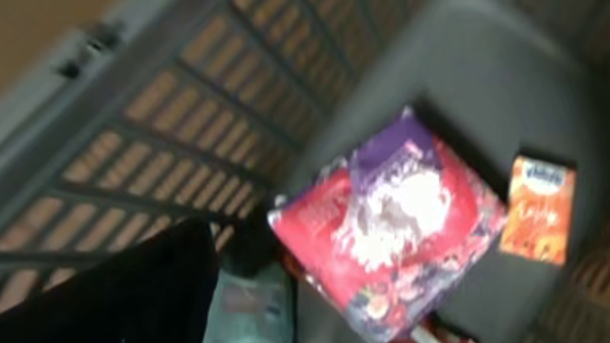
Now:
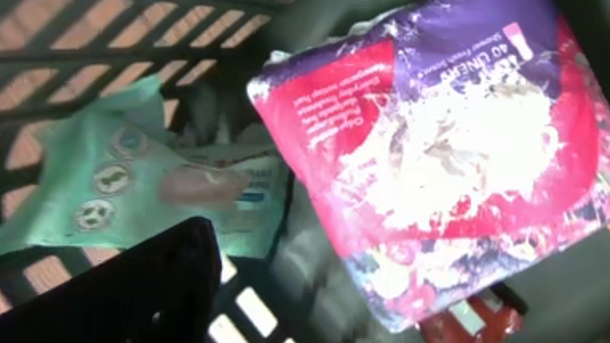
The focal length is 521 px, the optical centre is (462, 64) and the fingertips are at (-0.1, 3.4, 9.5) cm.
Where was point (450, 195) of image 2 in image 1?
[399, 242]
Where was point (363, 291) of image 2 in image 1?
[362, 322]
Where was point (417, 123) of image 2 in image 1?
[370, 205]
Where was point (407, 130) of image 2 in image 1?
[365, 210]
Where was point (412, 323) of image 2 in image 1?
[397, 331]
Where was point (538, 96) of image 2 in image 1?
[431, 174]
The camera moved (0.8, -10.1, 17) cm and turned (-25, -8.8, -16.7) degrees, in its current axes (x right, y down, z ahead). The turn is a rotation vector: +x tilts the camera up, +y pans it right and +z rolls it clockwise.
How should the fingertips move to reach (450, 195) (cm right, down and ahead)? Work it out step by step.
Same point in image 1: (399, 242)
Lens distortion: small
With the camera's turn undone = (399, 242) rotated by (25, 8.8, 16.7) degrees = (467, -3)
Shift in y = -3 − 195 = -198 px
Pixels from centre = -3 − 64 = -67 px
Depth = (focal length × move down − pixels from centre × move ahead) / shift = (521 × (-10.1) − (-67) × 17) / (-198) = (-5262.1 − (-1139)) / (-198) = -4123.1 / (-198) = 20.8 cm
Right of the camera = (x − centre x) × depth / focal length = (450 − 462) × 20.8 / 521 = -0.5 cm
Down from the camera = (y − centre y) × depth / focal length = (195 − 64) × 20.8 / 521 = 5.2 cm
From the fingertips = (right, down, depth) − fingertips = (-0.5, 5.2, 20.8) − (-0.1, 3.4, 9.5) = (-0.4, 1.8, 11.3) cm
Between the fingers? no
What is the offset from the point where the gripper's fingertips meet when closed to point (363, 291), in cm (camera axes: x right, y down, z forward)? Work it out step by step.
Same point in image 1: (362, 322)
Lens distortion: small
With the camera's turn undone = (362, 322) rotated by (25, 8.8, 16.7) degrees = (418, 53)
Shift in y = 53 − 291 = -238 px
Pixels from centre = 53 − 64 = -11 px
Depth = (focal length × move down − pixels from centre × move ahead) / shift = (521 × (-10.1) − (-11) × 17) / (-238) = (-5262.1 − (-187)) / (-238) = -5075.1 / (-238) = 21.3 cm
Right of the camera = (x − centre x) × depth / focal length = (363 − 462) × 21.3 / 521 = -4.0 cm
Down from the camera = (y − centre y) × depth / focal length = (291 − 64) × 21.3 / 521 = 9.3 cm
From the fingertips = (right, down, depth) − fingertips = (-4.0, 9.3, 21.3) − (-0.1, 3.4, 9.5) = (-3.9, 5.9, 11.8) cm
Between the fingers? no
